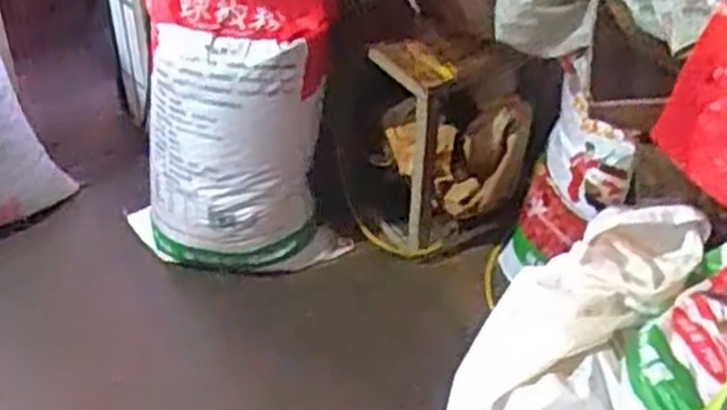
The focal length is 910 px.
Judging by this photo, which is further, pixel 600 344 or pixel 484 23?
pixel 484 23

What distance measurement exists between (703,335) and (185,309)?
1050 millimetres

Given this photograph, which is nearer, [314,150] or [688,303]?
[688,303]

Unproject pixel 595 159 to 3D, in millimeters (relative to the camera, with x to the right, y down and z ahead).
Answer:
(350, -69, 1453)

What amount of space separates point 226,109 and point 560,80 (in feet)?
1.80

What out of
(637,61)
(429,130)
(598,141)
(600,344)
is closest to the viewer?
(600,344)

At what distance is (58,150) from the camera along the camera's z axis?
209.9 centimetres

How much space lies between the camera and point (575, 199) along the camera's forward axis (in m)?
1.53

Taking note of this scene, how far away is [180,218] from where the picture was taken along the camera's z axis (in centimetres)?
167.0

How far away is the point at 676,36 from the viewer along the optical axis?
113.6 centimetres

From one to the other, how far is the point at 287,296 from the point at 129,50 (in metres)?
0.64

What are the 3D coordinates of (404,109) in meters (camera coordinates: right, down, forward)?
(0.067, -0.166, 1.605)

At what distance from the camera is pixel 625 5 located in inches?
46.12

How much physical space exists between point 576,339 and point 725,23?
35.8cm

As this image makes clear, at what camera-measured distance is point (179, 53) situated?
59.32 inches

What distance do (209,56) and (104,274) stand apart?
1.711ft

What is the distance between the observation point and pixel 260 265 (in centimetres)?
172.1

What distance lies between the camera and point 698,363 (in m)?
0.95

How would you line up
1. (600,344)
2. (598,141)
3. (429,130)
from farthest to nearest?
(429,130) → (598,141) → (600,344)

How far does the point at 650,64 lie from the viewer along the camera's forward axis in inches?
47.54

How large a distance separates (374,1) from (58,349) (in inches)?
36.33

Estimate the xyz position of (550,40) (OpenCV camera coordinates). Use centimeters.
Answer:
(25.5, -22.8, 131.2)

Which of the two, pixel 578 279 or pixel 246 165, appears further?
pixel 246 165
